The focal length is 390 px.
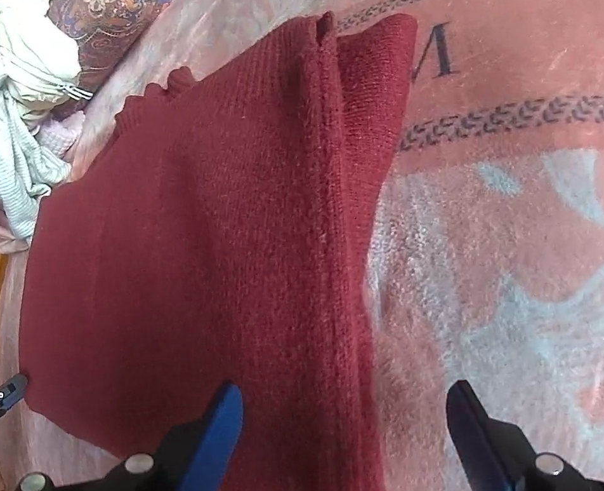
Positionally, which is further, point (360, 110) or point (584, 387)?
point (360, 110)

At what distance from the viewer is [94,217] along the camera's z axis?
0.310 m

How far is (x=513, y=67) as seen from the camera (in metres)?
0.148

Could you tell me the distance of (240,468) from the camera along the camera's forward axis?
0.464ft

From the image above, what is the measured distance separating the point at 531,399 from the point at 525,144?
0.099m

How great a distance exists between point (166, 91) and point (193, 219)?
0.211 m

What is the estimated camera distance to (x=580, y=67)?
13.1 cm

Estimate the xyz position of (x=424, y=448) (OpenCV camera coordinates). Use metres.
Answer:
(0.045, 0.076, 0.128)

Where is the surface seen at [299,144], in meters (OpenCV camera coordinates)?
(-0.002, -0.044, 0.167)

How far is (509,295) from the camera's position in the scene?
12.5cm

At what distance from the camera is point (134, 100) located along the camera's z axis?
355mm

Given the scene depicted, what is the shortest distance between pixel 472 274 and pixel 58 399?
1.147ft

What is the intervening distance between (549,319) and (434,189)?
7.1 cm

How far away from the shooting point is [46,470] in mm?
370

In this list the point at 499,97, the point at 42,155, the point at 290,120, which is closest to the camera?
the point at 499,97

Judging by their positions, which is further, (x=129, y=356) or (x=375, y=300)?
(x=129, y=356)

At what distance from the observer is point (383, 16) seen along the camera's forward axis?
22.0 cm

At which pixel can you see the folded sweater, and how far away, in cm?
(217, 270), 18.1 cm
